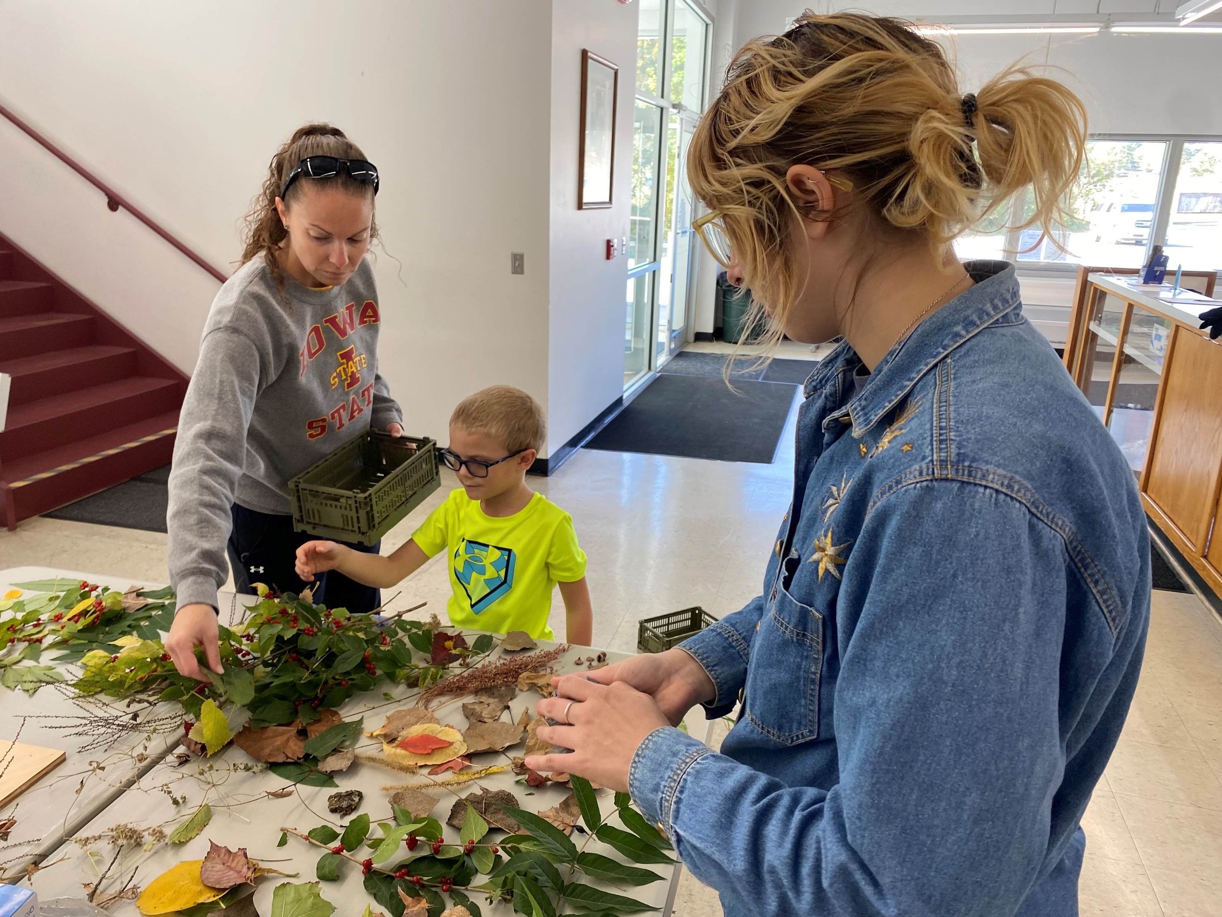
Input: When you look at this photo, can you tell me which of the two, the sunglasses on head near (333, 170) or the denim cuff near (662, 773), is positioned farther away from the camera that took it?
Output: the sunglasses on head
